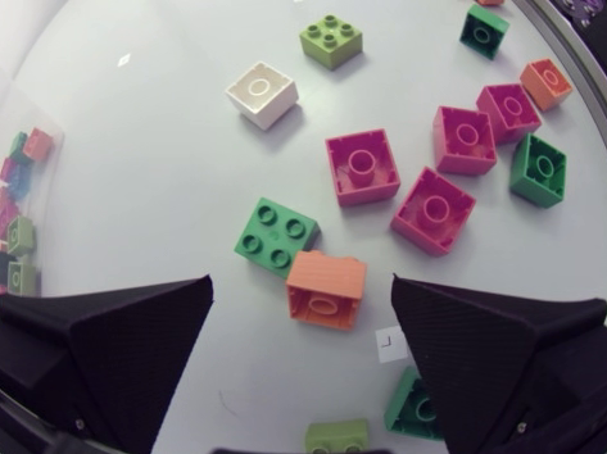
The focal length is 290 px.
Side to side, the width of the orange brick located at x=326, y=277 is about 31mm.
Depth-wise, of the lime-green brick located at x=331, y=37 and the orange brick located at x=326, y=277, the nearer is the orange brick.
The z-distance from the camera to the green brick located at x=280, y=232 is 141mm.
